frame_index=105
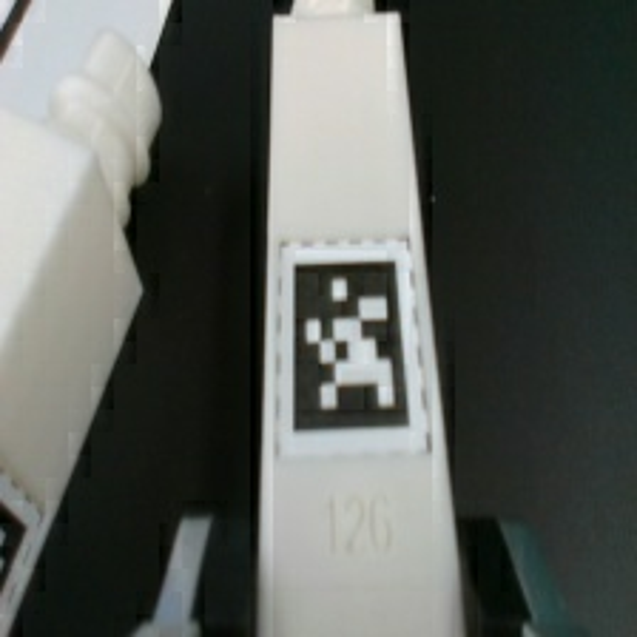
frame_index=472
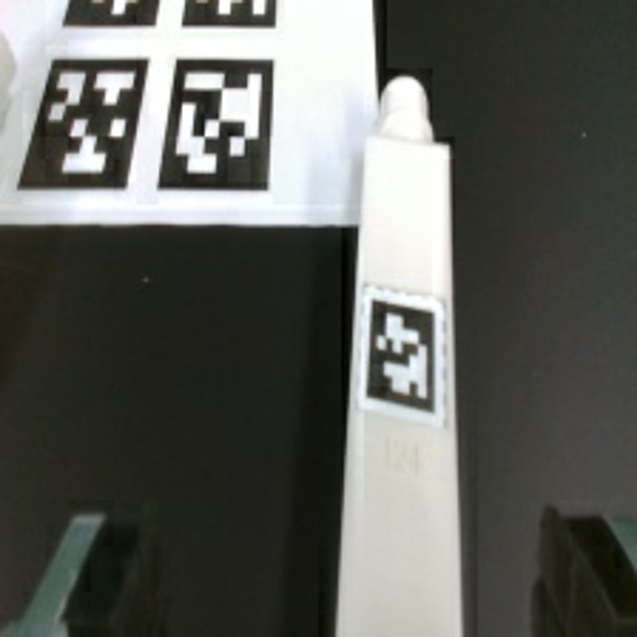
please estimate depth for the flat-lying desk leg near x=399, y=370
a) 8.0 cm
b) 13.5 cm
b) 13.5 cm

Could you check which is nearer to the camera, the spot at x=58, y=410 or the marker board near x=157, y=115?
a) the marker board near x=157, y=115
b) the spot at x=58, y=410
b) the spot at x=58, y=410

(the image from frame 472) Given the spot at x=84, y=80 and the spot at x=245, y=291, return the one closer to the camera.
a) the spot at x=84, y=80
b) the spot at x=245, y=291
b) the spot at x=245, y=291

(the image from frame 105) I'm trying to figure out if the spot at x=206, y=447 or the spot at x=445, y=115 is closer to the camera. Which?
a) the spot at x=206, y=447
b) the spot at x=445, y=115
a) the spot at x=206, y=447

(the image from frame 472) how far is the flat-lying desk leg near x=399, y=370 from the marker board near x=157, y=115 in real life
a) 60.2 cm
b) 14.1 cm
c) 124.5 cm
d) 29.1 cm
b) 14.1 cm

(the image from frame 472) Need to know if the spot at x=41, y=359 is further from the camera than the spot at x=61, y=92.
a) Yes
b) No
b) No

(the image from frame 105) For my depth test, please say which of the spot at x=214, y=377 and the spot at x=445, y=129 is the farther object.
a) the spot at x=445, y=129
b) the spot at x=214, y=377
a) the spot at x=445, y=129

